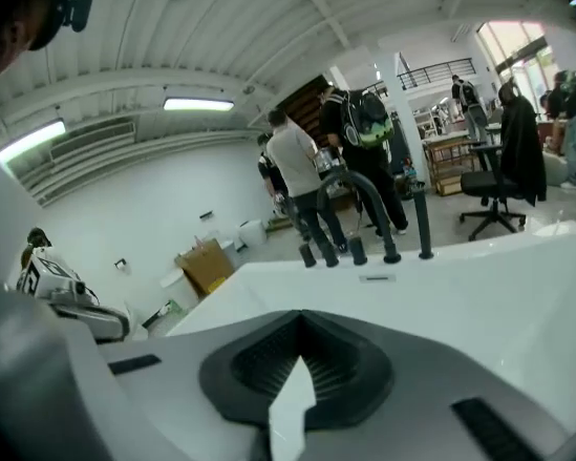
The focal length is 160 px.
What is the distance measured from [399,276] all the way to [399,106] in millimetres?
2591

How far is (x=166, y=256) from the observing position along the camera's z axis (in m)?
2.18

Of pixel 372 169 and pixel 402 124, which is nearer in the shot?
pixel 372 169

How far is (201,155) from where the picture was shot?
107.76 inches

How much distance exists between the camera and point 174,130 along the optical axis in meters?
2.18

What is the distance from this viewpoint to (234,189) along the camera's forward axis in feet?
10.53

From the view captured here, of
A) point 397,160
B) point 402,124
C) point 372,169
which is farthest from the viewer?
point 397,160

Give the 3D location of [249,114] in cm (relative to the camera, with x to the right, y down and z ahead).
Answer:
(-83.9, -240.3, 286.8)

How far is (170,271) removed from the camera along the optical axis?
218.6 centimetres

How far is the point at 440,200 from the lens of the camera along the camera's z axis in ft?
4.62

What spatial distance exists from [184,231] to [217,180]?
118.9cm

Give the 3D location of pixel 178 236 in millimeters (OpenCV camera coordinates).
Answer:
(-1802, 99, 2361)

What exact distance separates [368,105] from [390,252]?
96.5 centimetres

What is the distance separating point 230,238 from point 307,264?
275.4 centimetres

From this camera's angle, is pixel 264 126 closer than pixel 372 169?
No

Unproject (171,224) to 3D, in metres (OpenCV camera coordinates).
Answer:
(-1.900, -0.106, 2.294)

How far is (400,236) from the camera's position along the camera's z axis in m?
1.29

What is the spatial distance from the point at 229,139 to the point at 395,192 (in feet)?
11.06

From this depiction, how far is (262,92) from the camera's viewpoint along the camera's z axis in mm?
2225

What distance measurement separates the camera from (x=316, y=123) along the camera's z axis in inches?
130.82

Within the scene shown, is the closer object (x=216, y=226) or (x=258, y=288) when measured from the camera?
(x=258, y=288)

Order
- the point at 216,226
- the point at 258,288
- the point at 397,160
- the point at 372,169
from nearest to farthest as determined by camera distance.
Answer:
the point at 258,288 < the point at 372,169 < the point at 397,160 < the point at 216,226

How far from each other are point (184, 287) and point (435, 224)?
2909 millimetres
